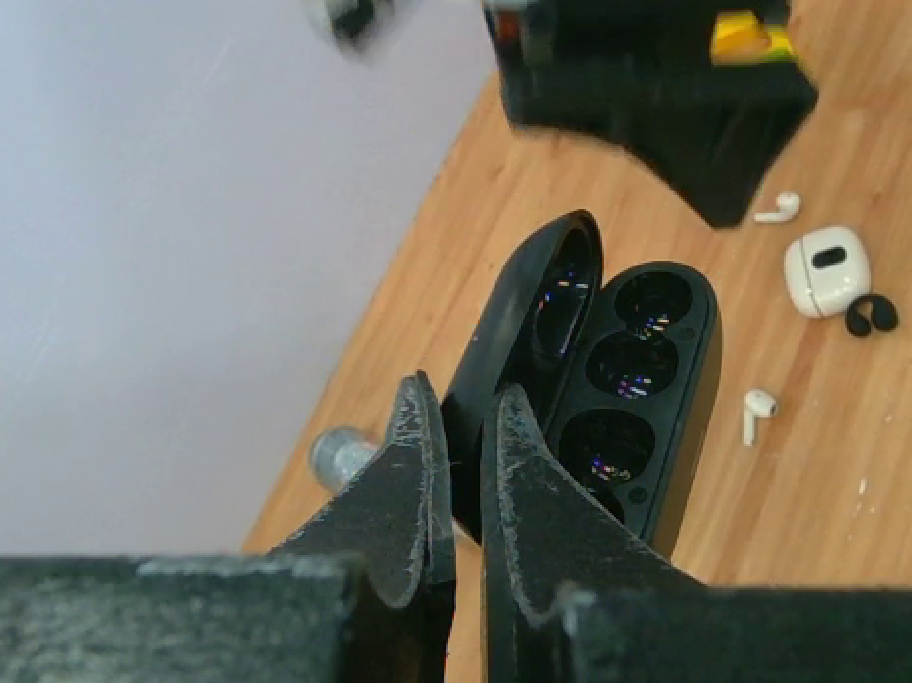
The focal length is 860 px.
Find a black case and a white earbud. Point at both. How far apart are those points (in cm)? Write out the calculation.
Black case: pixel (607, 350), depth ≈ 15.6 cm
White earbud: pixel (757, 401), depth ≈ 48.2 cm
Difference in the image plane ≈ 14.2 cm
Depth difference = 48.2 - 15.6 = 32.6 cm
Straight-line distance = sqrt(difference in the image plane^2 + depth difference^2) = sqrt(14.2^2 + 32.6^2) = 35.6 cm
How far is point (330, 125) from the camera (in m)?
0.765
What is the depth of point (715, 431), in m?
0.502
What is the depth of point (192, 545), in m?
0.730
